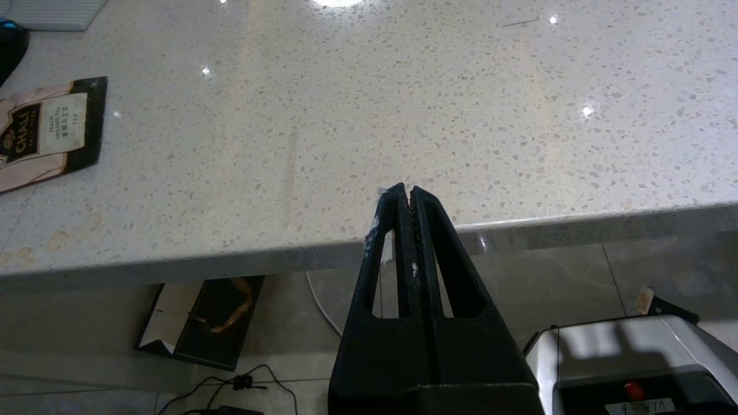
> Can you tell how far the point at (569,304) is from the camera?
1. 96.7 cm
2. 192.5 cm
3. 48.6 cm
1
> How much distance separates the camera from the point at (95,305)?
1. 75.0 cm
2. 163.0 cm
1
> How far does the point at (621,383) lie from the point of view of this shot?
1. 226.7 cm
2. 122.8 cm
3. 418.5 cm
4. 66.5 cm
4
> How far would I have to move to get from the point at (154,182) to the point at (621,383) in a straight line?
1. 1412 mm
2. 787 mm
2
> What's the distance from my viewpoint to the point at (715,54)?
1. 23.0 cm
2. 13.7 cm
1
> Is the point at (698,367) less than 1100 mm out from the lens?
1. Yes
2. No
1
